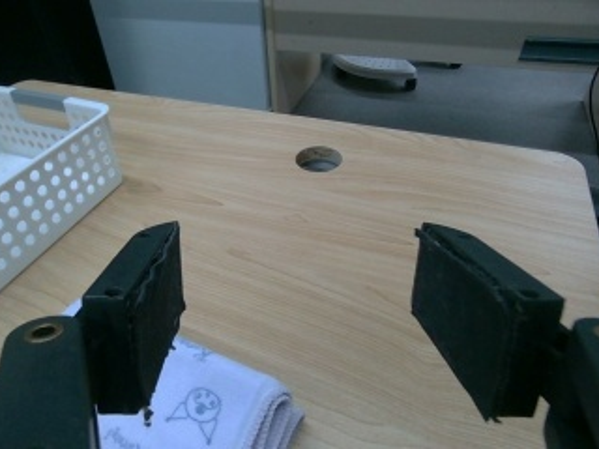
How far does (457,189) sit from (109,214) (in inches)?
13.05

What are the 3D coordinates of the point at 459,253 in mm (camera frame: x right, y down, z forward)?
(32, 6, 85)

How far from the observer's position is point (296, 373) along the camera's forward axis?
0.845 feet

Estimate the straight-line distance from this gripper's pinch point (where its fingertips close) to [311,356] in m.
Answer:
0.173

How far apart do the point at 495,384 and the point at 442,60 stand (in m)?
1.450

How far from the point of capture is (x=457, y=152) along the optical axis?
0.442m

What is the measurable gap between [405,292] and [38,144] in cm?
41.7

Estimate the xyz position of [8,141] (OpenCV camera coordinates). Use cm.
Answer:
(-34.5, -9.9, 45.1)

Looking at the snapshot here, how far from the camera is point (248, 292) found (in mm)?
306

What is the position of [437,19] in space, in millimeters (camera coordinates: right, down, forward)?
(415, -624, 1271)

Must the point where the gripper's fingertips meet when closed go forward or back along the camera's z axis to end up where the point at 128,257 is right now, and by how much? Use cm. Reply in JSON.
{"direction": "back", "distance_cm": 3.6}

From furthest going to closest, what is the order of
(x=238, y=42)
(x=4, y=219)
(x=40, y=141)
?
(x=238, y=42) > (x=40, y=141) > (x=4, y=219)

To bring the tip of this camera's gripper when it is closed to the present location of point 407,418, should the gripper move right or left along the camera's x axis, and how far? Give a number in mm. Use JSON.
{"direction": "right", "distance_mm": 62}

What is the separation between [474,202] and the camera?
1.245 feet

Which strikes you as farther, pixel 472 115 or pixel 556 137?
pixel 472 115

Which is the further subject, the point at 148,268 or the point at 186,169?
the point at 186,169

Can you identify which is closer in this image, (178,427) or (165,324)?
(165,324)

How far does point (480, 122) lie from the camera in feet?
5.382

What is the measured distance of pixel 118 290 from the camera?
0.066 m

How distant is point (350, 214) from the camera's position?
0.371m

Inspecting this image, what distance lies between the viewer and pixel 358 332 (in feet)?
0.919

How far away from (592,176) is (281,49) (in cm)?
111.0

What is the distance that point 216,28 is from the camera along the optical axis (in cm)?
142.2

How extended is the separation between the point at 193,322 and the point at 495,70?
2.121m

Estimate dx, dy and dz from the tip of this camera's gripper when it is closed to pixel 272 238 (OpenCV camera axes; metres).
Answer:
(-0.023, 0.006, 0.236)

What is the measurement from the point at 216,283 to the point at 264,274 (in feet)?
0.127

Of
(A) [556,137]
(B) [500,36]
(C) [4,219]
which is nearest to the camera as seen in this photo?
(C) [4,219]
